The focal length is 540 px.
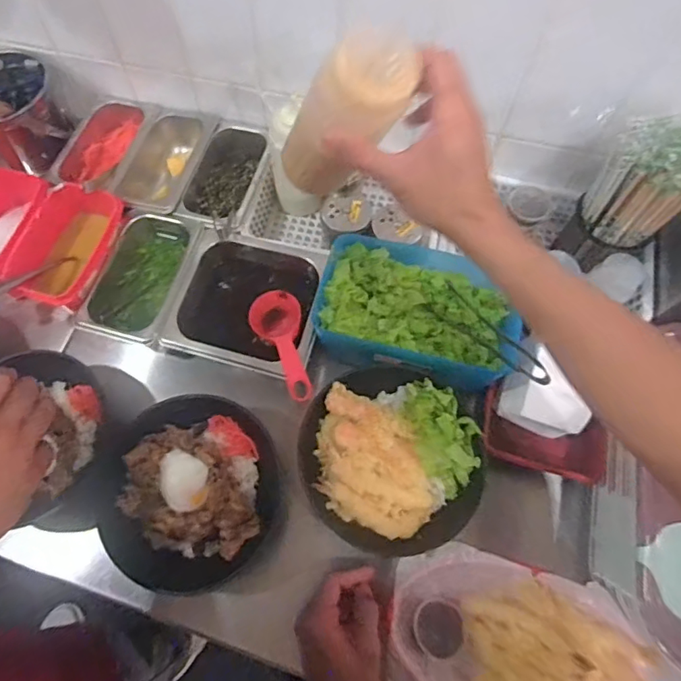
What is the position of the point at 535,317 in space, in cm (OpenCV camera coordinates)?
(13.3, -1.8, 38.7)

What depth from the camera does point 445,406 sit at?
0.583 metres

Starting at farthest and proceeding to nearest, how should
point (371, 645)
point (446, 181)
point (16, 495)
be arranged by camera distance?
point (371, 645)
point (16, 495)
point (446, 181)

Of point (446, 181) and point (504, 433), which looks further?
point (504, 433)

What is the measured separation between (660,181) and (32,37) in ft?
2.627

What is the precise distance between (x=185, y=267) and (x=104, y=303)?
0.111 m

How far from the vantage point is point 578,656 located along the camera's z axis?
0.532 meters

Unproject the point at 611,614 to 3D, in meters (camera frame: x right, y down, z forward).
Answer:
(0.242, 0.244, 0.544)

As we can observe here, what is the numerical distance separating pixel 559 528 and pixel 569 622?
0.092 metres

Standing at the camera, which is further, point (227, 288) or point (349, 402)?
point (227, 288)

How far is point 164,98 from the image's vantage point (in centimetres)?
73.3

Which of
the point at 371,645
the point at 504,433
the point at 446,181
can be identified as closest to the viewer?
the point at 446,181

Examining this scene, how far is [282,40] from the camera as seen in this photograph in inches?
22.94

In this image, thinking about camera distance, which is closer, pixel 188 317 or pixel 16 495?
pixel 16 495

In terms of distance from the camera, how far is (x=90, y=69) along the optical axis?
701mm

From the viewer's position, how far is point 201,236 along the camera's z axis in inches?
26.02

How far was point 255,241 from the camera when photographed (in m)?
0.664

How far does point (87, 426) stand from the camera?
23.44 inches

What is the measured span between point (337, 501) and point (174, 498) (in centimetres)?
16.4

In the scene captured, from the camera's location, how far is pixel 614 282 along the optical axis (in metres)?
0.657

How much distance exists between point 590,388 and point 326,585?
1.069 feet

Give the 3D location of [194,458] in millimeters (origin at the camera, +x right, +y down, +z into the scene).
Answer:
(-153, 120, 570)

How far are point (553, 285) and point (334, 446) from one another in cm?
28.0
